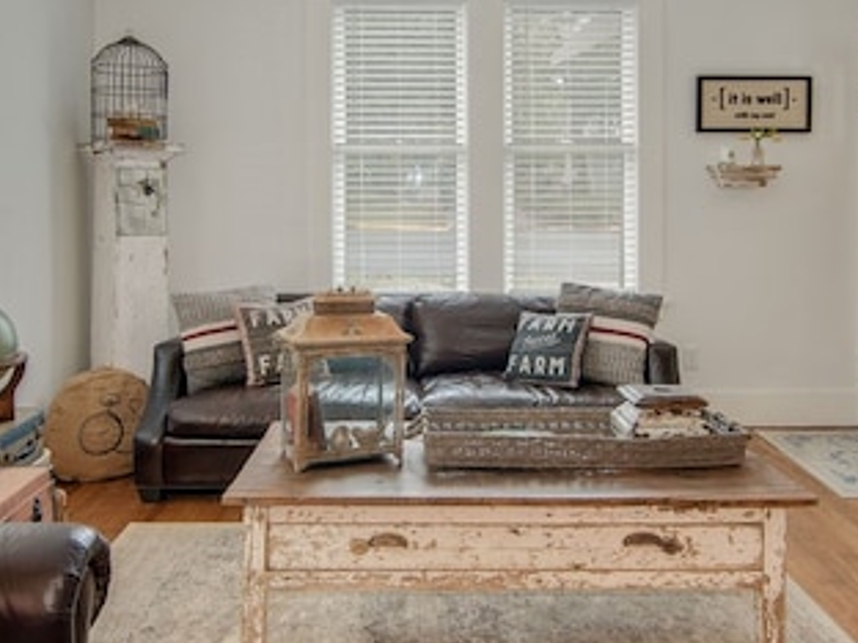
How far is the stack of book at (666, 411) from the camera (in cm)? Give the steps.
Opposite edges: (611, 414), (707, 417)
Actual size ≈ 24.8 cm
Apparent size = √((707 - 611)² + (417 - 414)²) = 96 px
Focal length ≈ 1050 px
Distance = focal length · actual size / apparent size = 1050 · 24.8 / 96 = 271.2 cm
